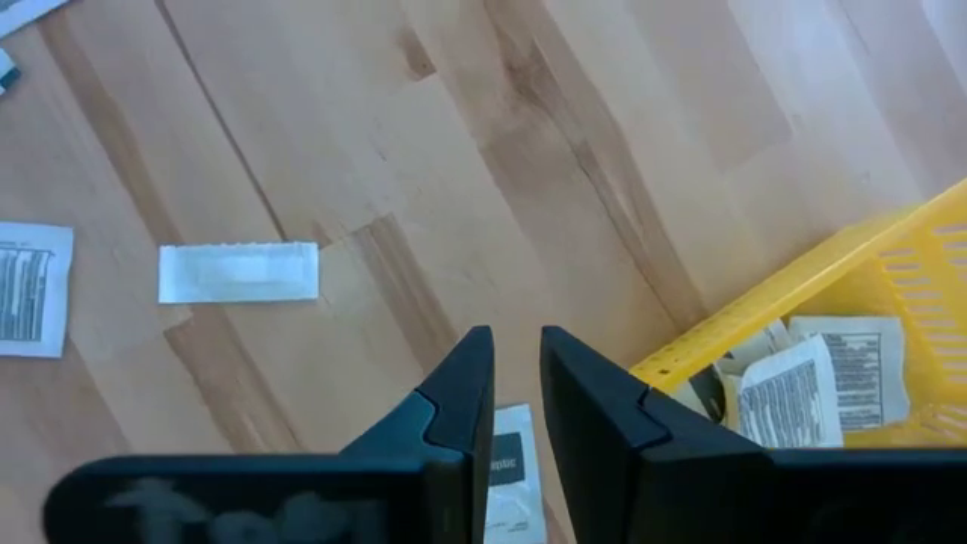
Question: To put the white square packet @ (514, 476) where the plain white strip @ (240, 272) is, should it go right or left in the photo?
(a) left (b) right
Answer: (a)

Question: Please say whether the plain white strip @ (240, 272) is narrow enough for gripper fingers that open to 0.01 metres.
(a) No (b) Yes
Answer: (a)

Question: Which way does the white square packet @ (514, 476) have to go in the picture to reach the plain white strip @ (240, 272)? Up or down?
(a) up (b) down
Answer: (a)

